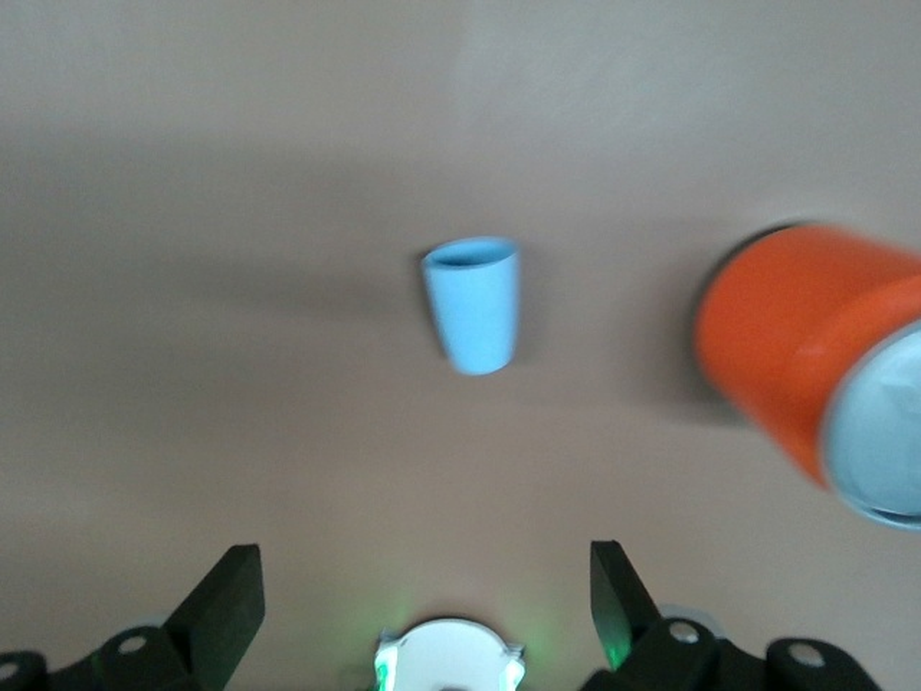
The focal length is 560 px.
Gripper needs to go left or right to reach the light blue cup @ (471,274)? Reply in plain English.
Answer: Going by the photo, right.
Along the gripper's pointing direction, would the light blue cup @ (471,274) lie beyond a 210 mm advance?
Answer: Yes
